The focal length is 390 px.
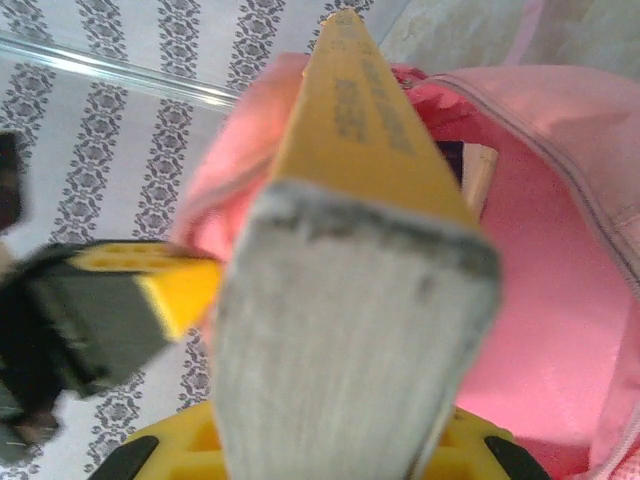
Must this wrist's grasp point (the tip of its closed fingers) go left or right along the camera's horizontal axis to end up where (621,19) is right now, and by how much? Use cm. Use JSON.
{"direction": "right", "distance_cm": 20.1}

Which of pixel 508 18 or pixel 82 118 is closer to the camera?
pixel 508 18

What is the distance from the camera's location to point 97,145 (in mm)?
783

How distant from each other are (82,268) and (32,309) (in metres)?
0.027

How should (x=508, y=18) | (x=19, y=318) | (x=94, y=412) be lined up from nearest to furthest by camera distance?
(x=19, y=318) → (x=508, y=18) → (x=94, y=412)

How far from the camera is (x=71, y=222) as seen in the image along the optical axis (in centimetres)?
73.7

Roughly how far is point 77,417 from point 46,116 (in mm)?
568

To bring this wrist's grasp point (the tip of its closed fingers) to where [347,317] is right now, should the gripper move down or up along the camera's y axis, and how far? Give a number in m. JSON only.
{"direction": "up", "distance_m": 0.027}

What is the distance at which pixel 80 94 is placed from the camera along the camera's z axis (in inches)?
31.19

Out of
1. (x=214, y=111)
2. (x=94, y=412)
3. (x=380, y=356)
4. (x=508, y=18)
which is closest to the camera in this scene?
(x=380, y=356)

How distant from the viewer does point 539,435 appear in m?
0.242

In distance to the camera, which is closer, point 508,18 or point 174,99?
point 508,18

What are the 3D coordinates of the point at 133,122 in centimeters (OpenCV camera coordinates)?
(-39.1, -25.5, 81.8)

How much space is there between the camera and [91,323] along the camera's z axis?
0.167m

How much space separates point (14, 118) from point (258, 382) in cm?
93.7

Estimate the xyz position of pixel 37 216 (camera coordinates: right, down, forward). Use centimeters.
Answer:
(-52.2, -5.1, 71.9)

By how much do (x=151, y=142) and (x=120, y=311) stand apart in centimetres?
75.0

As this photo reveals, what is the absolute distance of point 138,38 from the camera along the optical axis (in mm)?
741

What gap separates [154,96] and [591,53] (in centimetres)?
81.1

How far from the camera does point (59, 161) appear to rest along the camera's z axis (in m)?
0.752

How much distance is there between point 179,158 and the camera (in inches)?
32.88

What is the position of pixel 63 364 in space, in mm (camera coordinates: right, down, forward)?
(-116, 54, 175)

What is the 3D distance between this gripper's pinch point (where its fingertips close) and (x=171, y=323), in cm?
10.1

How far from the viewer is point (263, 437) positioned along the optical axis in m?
0.049

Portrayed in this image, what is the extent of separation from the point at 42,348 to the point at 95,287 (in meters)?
0.039

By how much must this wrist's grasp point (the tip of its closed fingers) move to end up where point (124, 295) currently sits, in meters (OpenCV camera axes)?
(-0.083, -0.014, 0.071)

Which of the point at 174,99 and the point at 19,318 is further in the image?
the point at 174,99
